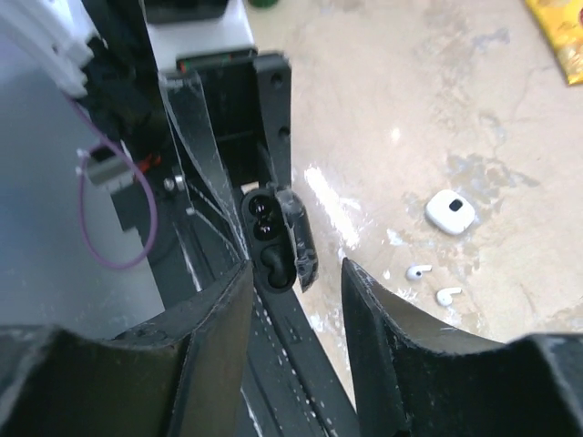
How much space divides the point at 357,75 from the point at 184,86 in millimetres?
405

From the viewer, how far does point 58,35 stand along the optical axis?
28.7 cm

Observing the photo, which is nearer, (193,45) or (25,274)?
(193,45)

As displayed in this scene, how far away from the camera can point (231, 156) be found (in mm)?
251

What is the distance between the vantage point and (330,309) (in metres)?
0.42

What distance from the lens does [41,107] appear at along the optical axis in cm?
57.0

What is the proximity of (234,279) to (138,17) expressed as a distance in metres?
0.21

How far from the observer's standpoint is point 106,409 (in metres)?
0.05

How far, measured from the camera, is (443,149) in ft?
1.57

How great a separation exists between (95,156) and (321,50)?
1.241 feet

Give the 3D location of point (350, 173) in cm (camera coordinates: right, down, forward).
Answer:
(6.9, -6.8, 48.0)

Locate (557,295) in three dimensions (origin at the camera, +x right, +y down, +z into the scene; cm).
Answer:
(29.3, 8.1, 40.1)

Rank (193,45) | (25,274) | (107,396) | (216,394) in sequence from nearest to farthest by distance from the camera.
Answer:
(107,396) < (216,394) < (193,45) < (25,274)

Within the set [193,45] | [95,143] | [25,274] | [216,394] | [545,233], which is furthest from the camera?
[95,143]

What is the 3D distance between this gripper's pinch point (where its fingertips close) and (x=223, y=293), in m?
0.05

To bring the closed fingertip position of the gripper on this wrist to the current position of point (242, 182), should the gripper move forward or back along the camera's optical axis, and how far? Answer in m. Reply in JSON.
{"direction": "forward", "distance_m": 0.123}

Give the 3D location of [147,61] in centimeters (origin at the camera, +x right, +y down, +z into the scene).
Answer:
(-12.4, -13.3, 29.1)

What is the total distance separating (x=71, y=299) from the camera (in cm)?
45.1

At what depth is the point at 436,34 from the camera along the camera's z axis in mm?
549

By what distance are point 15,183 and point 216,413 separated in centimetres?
59.7

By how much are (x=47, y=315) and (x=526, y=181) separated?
629mm

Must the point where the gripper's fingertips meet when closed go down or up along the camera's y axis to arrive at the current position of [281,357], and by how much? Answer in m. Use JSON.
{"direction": "down", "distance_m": 0.134}

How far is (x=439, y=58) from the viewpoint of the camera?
1.747 feet

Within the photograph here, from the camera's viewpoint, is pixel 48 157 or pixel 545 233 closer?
pixel 545 233

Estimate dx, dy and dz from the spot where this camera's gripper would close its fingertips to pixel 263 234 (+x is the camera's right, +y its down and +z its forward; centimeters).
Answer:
(-2.0, -1.2, 6.8)

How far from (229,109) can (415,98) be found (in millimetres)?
373

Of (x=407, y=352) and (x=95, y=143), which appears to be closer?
(x=407, y=352)
